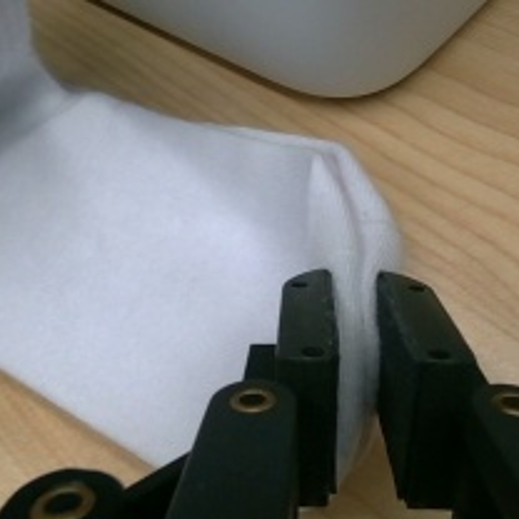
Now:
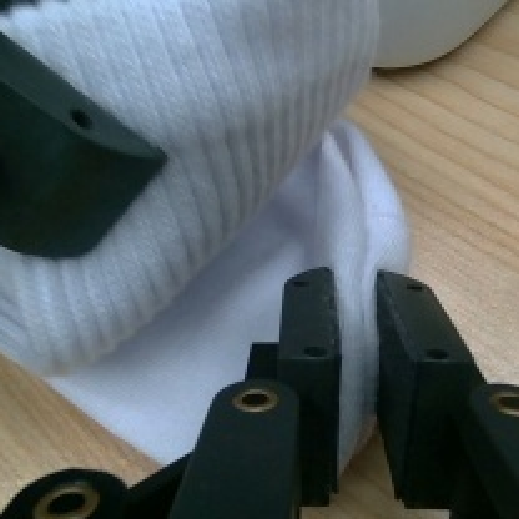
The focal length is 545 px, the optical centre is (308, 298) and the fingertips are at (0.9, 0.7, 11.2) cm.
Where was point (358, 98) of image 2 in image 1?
[313, 127]
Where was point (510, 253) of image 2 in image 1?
[444, 278]
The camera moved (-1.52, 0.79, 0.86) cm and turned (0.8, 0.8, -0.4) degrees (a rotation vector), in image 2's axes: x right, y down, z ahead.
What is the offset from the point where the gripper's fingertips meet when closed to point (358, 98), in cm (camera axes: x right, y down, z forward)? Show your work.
Same point in image 1: (313, 127)
Lens distortion: small
Without the rotation = (313, 127) rotated by (-0.8, -0.8, 0.4) degrees = (307, 135)
Shift in x = 307 - 358 = -51 px
Pixels from centre = 307 - 308 = -1 px
Depth = (focal length * move right - pixels from centre * move ahead) / shift = (545 * (-1.52) - (-1) * 0.86) / (-51) = (-828.4 - (-0.86)) / (-51) = -827.54 / (-51) = 16.2 cm
Right of the camera = (x - centre x) * depth / focal length = (358 - 308) * 16.2 / 545 = 1.5 cm
Down from the camera = (y - centre y) * depth / focal length = (98 - 298) * 16.2 / 545 = -5.9 cm
Offset = (right, down, depth) - fingertips = (1.5, -5.9, 16.2) - (0.9, 0.7, 11.2) = (0.6, -6.6, 5.0) cm
Between the fingers? no
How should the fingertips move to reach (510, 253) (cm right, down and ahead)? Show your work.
Same point in image 1: (444, 278)
Lens distortion: small
Without the rotation = (444, 278) rotated by (-0.8, -0.8, 0.4) degrees = (436, 287)
Shift in x = 436 - 510 = -74 px
Pixels from centre = 436 - 308 = 128 px
Depth = (focal length * move right - pixels from centre * move ahead) / shift = (545 * (-1.52) - 128 * 0.86) / (-74) = (-828.4 - 110.08) / (-74) = -938.48 / (-74) = 12.7 cm
Right of the camera = (x - centre x) * depth / focal length = (510 - 308) * 12.7 / 545 = 4.7 cm
Down from the camera = (y - centre y) * depth / focal length = (253 - 298) * 12.7 / 545 = -1.0 cm
Offset = (right, down, depth) - fingertips = (4.7, -1.0, 12.7) - (0.9, 0.7, 11.2) = (3.8, -1.7, 1.5) cm
Between the fingers? no
